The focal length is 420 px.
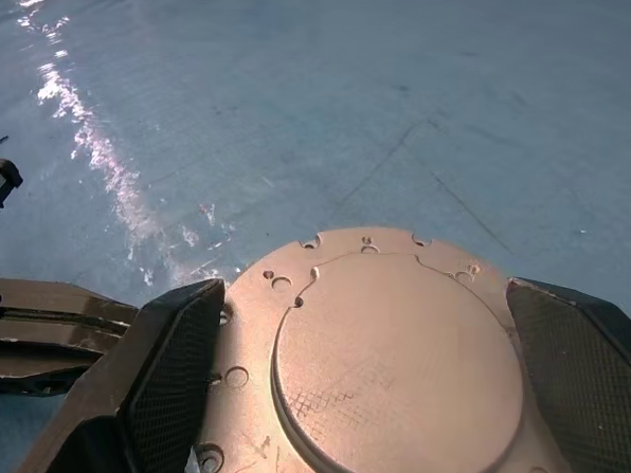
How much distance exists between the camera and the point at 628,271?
0.557ft

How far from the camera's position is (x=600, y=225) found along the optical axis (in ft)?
0.614

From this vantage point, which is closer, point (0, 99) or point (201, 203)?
point (201, 203)

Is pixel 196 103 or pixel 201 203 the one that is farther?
pixel 196 103

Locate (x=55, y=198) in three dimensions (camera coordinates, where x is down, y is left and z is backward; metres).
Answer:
(-0.021, 0.145, -0.233)

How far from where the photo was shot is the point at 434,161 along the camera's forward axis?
0.226 meters

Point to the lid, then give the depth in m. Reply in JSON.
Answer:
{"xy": [391, 359], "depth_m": 0.088}

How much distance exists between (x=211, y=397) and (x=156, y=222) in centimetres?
14.2

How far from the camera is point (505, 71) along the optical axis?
0.278m

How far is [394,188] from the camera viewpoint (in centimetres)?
21.4

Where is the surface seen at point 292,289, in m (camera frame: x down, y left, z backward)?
(0.014, 0.006, -0.108)

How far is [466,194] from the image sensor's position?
0.680ft

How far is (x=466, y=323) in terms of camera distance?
9.5cm

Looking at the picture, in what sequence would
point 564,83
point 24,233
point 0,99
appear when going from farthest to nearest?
point 0,99 > point 564,83 > point 24,233

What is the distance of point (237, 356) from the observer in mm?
95

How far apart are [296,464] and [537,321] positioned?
0.057 metres

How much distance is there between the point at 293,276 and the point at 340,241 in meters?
0.018

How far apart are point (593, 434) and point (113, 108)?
31.3 centimetres
